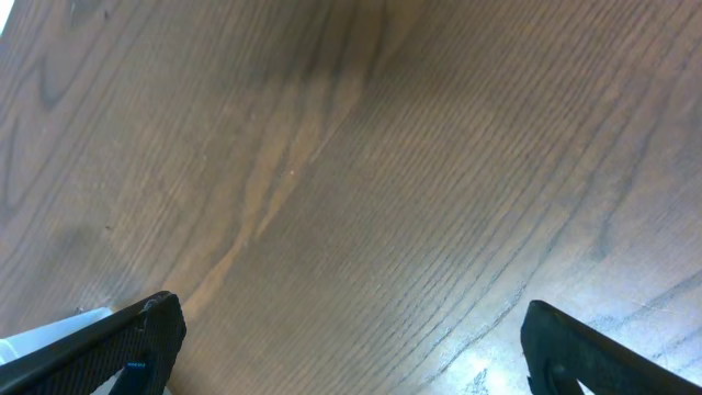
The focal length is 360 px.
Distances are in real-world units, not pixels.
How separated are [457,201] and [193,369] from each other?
27.1 centimetres

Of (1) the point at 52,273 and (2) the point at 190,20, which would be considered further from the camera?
(1) the point at 52,273

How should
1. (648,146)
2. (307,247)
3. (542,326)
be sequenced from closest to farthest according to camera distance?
(542,326), (648,146), (307,247)

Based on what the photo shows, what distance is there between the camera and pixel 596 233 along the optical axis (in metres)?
0.21

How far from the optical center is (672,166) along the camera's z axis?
0.640ft

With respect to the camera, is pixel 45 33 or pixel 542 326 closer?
pixel 542 326

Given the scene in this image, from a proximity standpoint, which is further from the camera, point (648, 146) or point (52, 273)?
point (52, 273)

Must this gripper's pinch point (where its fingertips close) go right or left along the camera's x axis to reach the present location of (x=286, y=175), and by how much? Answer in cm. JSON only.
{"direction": "left", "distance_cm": 4.6}

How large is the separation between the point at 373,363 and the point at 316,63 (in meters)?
0.22

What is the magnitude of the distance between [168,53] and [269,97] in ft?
0.35

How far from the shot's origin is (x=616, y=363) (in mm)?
62

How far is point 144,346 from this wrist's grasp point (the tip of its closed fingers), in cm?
4.9

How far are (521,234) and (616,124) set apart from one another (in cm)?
8.2

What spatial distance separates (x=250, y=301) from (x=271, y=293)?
0.071 feet

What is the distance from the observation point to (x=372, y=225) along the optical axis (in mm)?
252

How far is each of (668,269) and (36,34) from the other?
545 mm

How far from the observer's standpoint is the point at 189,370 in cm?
31.7

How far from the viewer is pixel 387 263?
0.823 feet

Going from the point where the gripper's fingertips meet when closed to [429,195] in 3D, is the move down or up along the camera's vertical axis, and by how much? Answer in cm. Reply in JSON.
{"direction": "up", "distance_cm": 3.5}

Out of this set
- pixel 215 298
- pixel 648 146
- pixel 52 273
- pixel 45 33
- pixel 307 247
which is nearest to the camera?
pixel 648 146

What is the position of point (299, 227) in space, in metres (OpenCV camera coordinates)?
(-0.036, 0.024, 0.271)

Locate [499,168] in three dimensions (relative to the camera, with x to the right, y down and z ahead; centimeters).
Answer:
(9.5, -1.7, 22.3)

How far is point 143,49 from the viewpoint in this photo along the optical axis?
12.05 inches

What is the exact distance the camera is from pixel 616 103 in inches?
7.90

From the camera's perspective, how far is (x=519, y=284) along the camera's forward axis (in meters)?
0.23

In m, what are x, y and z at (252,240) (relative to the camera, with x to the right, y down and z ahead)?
(-0.076, 0.036, 0.285)

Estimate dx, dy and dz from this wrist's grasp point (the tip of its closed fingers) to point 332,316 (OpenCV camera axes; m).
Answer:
(-0.011, 0.056, 0.173)
